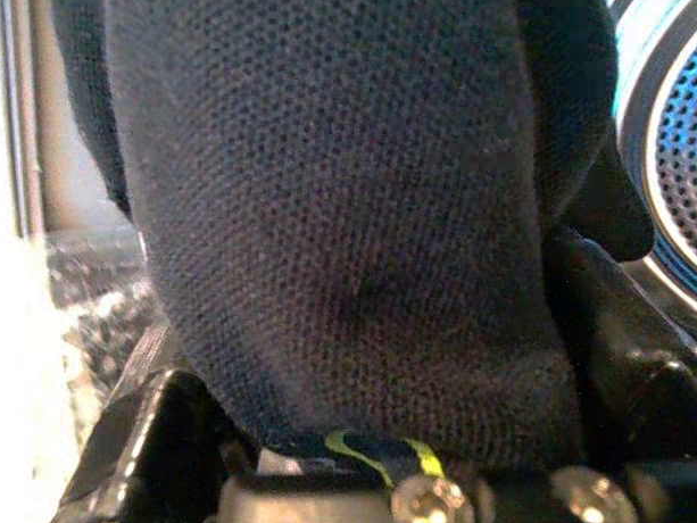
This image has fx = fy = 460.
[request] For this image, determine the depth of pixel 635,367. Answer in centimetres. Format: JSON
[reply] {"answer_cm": 5.6}
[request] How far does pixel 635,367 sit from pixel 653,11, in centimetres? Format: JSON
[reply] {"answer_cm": 51.0}
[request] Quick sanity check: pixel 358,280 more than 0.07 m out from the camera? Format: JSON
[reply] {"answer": false}
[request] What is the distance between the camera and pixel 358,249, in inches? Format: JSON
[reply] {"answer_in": 2.1}
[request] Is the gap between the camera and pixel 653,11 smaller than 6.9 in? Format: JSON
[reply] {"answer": false}
